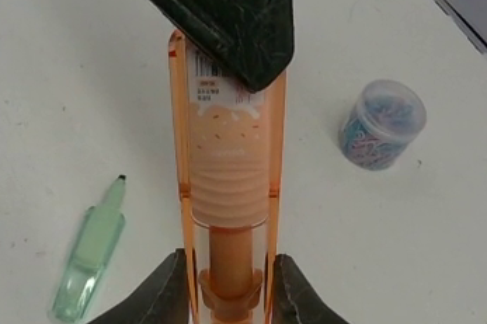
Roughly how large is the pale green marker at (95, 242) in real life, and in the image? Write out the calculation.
Real span ≈ 11.5 cm
Edge pixels: (64, 320), (122, 175)
Span in the image = √((122 - 64)² + (320 - 175)²) = 156 px
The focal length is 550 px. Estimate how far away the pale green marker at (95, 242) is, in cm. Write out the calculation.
Depth = focal length × real span / span in the image = 550 × 11.5 / 156 = 40.5 cm
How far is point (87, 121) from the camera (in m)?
0.436
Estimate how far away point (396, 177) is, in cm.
48.4
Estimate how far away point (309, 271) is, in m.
0.419
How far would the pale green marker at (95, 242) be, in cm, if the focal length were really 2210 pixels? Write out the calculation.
Depth = focal length × real span / span in the image = 2210 × 11.5 / 156 = 162.9 cm
